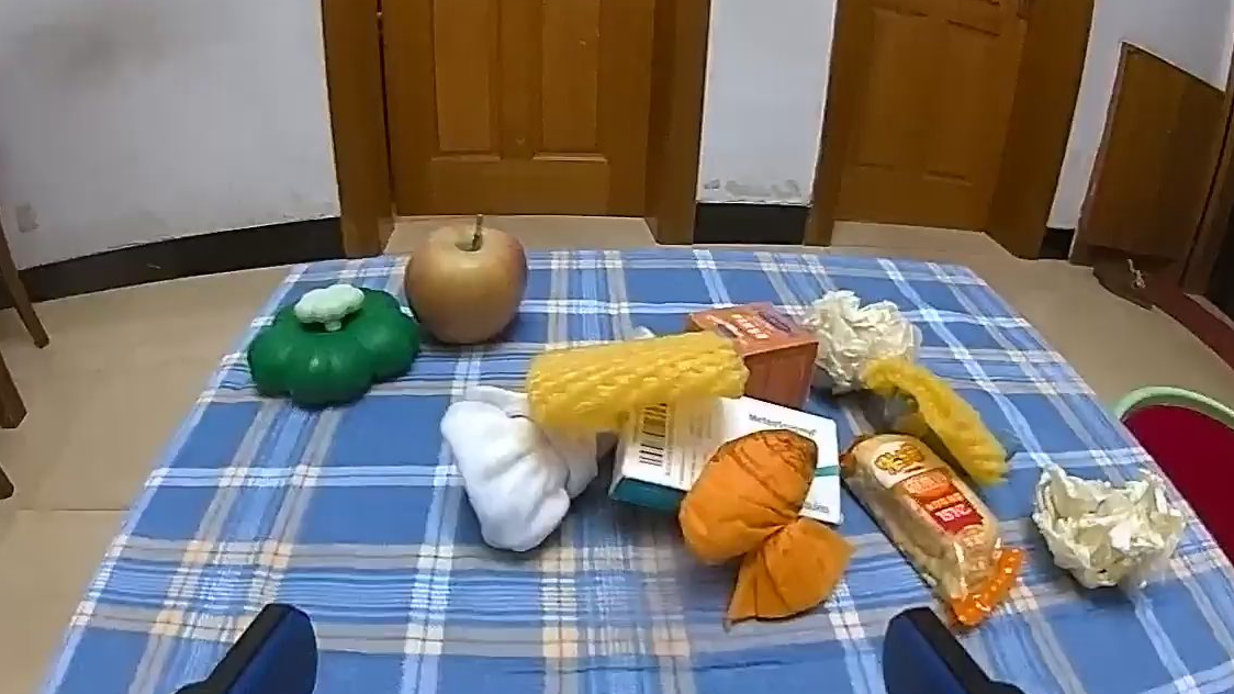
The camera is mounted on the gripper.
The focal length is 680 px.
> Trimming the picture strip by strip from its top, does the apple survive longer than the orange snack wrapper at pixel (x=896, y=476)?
no
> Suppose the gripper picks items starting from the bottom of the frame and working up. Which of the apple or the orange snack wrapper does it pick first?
the orange snack wrapper
